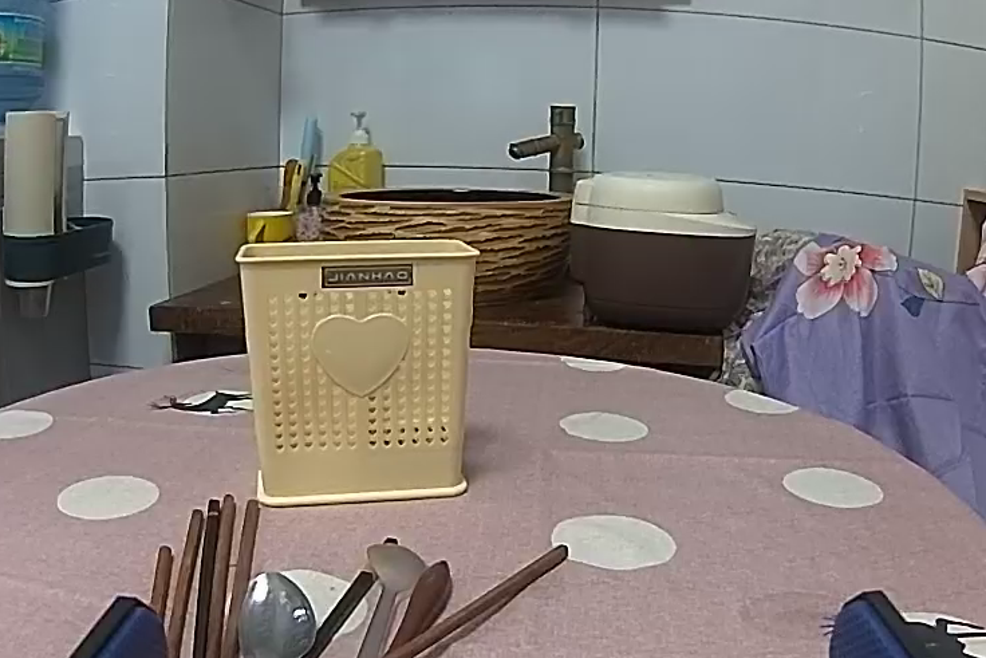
How wide does the cream two-compartment utensil holder at <351, 331> measure? Round it.
Approximately 13 cm
How far does the brown chopstick at <485, 603> sit from the cream two-compartment utensil holder at <351, 331>? Round it.
Approximately 18 cm
Which is nearest the camera out of the brown chopstick at <485, 603> and the cream two-compartment utensil holder at <351, 331>?
The brown chopstick
Can you tell how far the woven basin at <523, 228> is from the camera? Round it.
Approximately 109 cm
